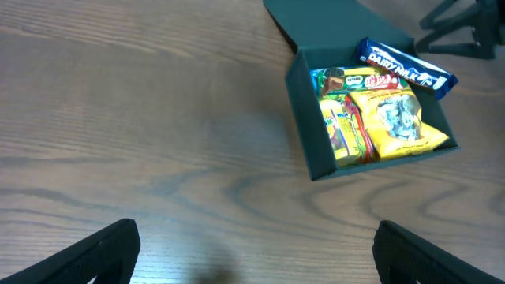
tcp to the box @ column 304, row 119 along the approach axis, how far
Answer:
29 cm
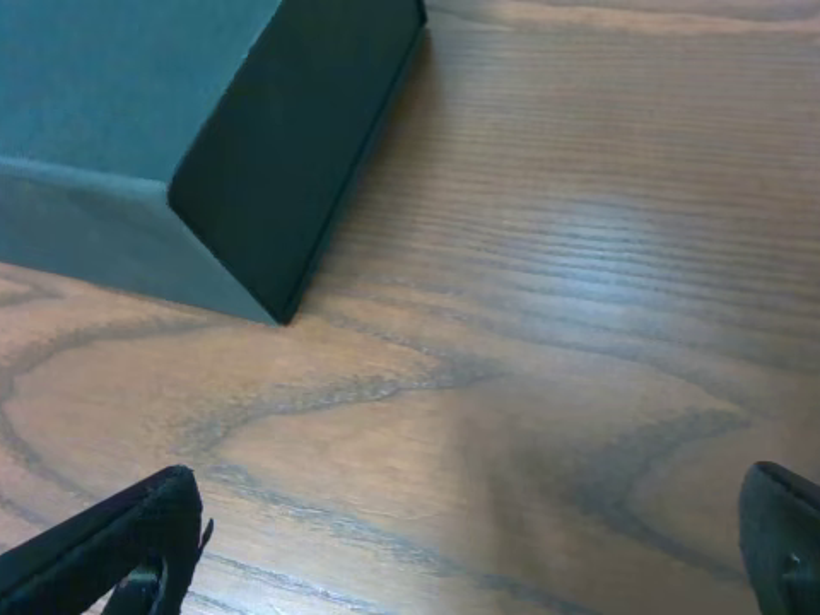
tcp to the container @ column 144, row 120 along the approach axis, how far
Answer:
9 cm
